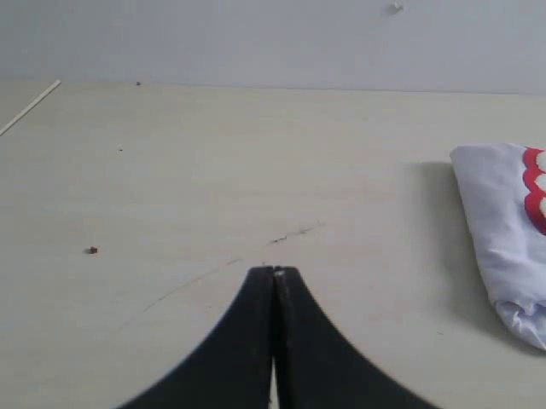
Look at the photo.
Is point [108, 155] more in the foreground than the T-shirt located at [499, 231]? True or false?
false
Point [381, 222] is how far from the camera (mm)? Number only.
409
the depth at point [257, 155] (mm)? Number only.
511
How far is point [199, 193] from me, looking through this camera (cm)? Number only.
44.4
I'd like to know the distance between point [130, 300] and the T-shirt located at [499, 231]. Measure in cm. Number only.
31.1
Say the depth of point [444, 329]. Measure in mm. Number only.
311
